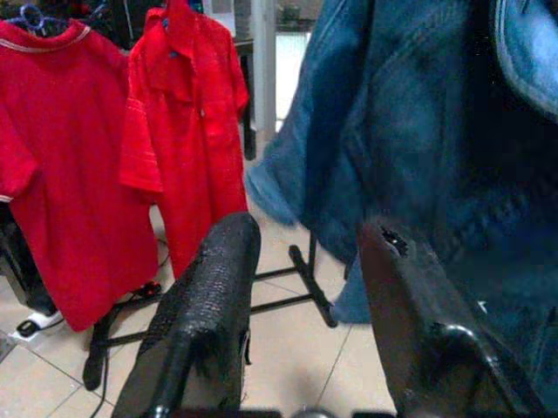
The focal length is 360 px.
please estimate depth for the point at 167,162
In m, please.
~0.735 meters.
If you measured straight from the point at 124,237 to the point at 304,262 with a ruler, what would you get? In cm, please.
~62.4 centimeters.
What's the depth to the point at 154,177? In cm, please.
~71.3 centimeters.
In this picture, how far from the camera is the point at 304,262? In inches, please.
~49.4 inches.
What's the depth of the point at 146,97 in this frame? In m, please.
~0.665 meters.
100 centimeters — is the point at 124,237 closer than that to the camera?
Yes.
